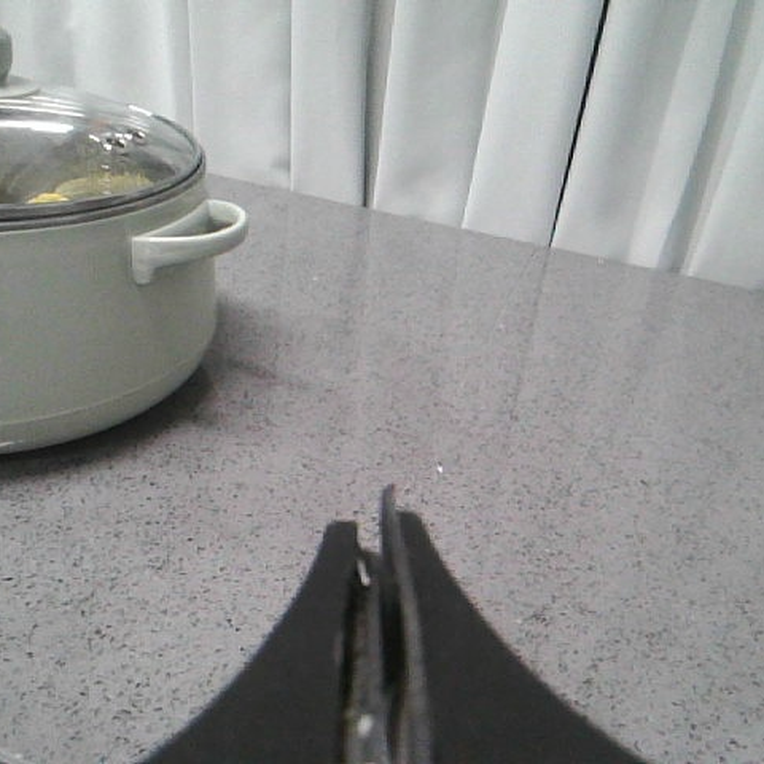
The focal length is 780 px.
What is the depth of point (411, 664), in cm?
7.7
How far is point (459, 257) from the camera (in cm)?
73.9
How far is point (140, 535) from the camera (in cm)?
37.7
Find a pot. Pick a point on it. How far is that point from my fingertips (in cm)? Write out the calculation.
Where the fingertips would meet: pixel (381, 578), depth ≈ 11.7 cm
Pot: pixel (42, 234), depth ≈ 35.3 cm
Forward = object depth - fingertip depth = 35.3 - 11.7 = 23.6 cm
Right of the fingertips ≈ -14.6 cm
Down from the fingertips ≈ -9.0 cm
Total distance = √(forward² + right² + down²) = √(23.6² + (-14.6)² + (-9.0)²) = 29.2 cm
